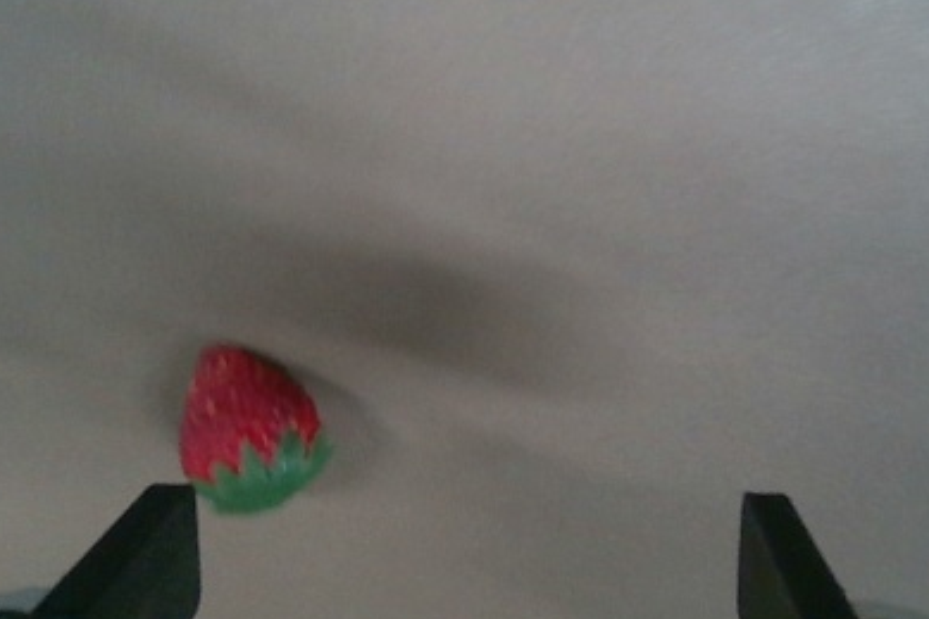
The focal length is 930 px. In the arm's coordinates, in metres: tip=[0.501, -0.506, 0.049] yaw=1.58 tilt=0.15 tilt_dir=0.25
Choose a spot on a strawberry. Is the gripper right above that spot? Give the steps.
Strawberry: at (253, 446)
Spot straight below the gripper: (476, 412)
Error right in the image ≈ -0.046 m
Error up in the image ≈ 0.005 m (measured parallel to the ground, though from here the point appears below the landing spot)
Image right, in the arm's axes = (cos(yaw), sin(yaw)) = (cos(1.58), sin(1.58)) = (-0.009, 1.000)
Image up, in the arm's axes = (-sin(yaw), cos(yaw)) = (-1.000, -0.009)
Move = error right · image right + error up · image up = -0.046 · (-0.009, 1.000) + 0.005 · (-1.000, -0.009) = (-0.005, -0.046) m
Target = tip + move = (0.501, -0.506) + (-0.005, -0.046) = (0.496, -0.552) m
Distance to move = √((-0.005)² + (-0.046)²) = 0.046 m
Lined up (within 0.02 m)? 0.046 ≥ 0.02, so no
